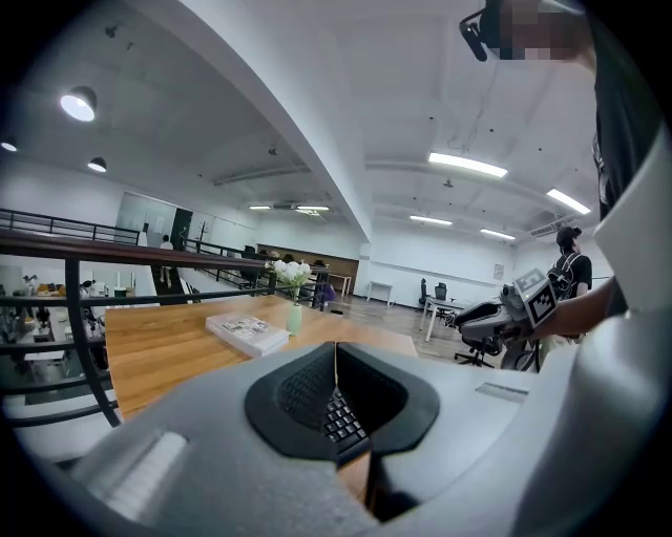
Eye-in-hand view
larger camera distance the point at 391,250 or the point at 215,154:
The point at 391,250
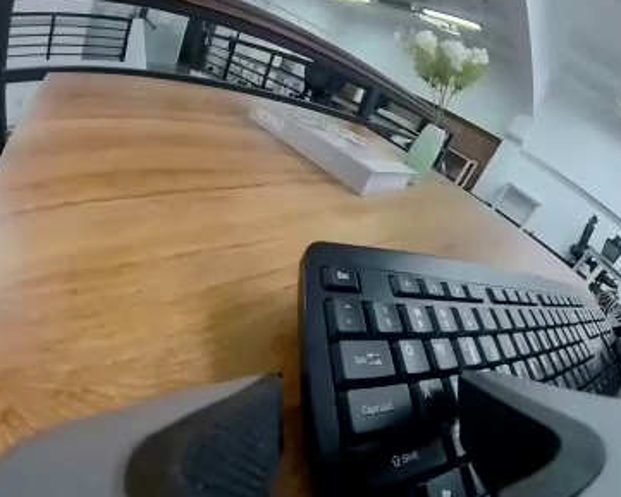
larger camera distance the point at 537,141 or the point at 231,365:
The point at 537,141
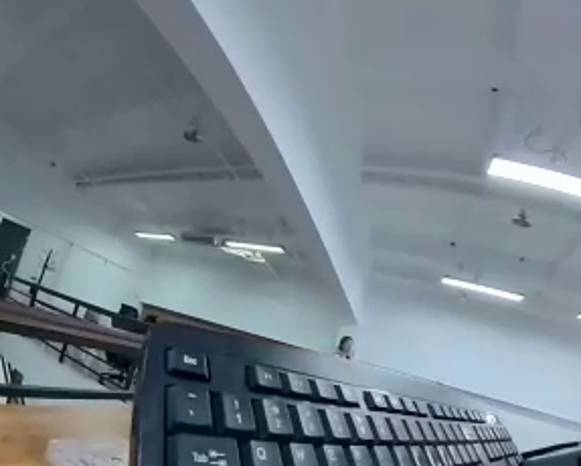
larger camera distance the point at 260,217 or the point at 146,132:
The point at 260,217
